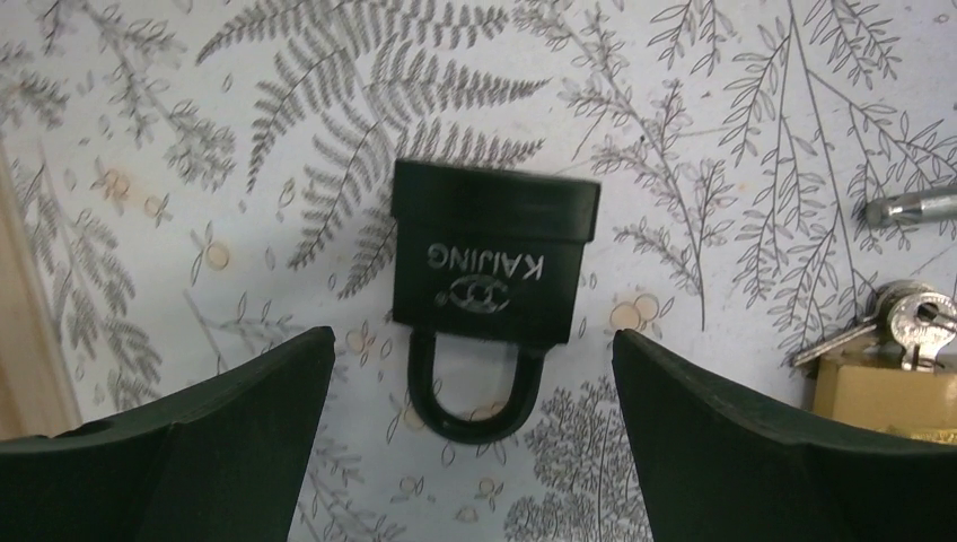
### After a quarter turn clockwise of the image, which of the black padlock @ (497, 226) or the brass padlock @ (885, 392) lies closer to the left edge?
The brass padlock.

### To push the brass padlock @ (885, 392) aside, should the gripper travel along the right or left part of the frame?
Right.

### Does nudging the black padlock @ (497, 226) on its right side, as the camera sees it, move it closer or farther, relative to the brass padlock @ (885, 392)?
Farther.

